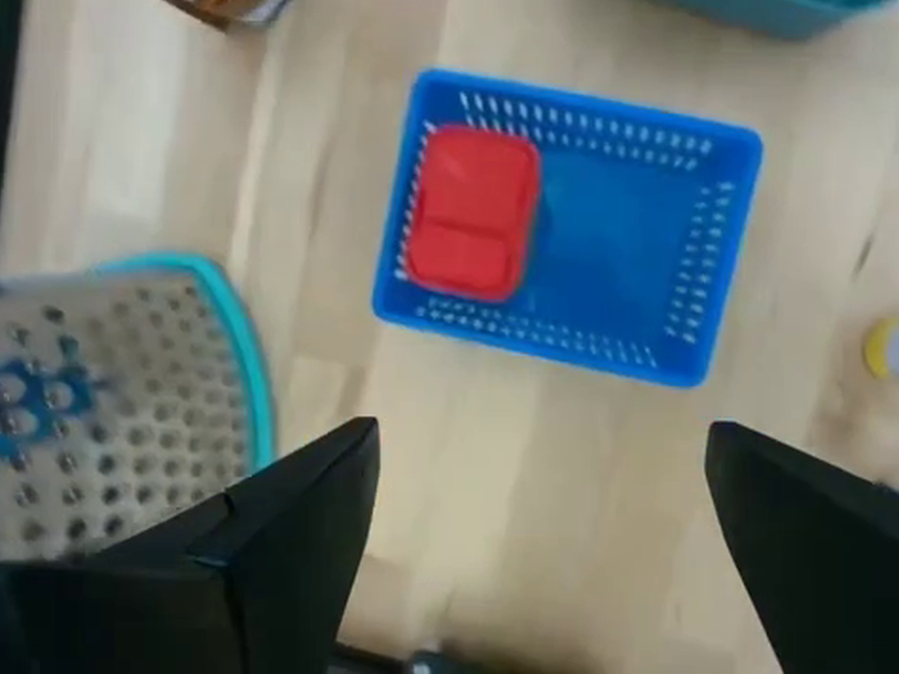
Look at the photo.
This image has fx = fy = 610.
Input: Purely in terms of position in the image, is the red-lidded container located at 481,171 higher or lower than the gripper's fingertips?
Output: higher
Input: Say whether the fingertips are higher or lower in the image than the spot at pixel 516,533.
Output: higher
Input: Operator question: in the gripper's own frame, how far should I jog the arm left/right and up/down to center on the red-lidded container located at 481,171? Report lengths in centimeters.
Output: left: 1.2 cm and up: 3.5 cm
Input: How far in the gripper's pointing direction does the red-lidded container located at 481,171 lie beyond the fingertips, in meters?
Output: approximately 0.155 m
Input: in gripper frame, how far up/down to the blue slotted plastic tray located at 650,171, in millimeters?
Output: up: 29 mm
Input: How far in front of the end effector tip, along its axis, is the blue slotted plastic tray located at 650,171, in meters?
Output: approximately 0.228 m
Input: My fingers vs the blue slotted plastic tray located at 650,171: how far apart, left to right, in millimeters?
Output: right: 74 mm
